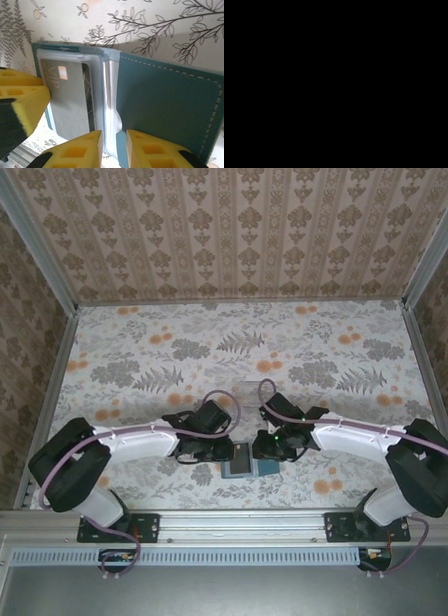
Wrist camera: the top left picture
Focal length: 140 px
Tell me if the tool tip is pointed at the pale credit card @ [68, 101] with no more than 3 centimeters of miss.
No

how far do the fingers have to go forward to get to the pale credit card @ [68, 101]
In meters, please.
0.031

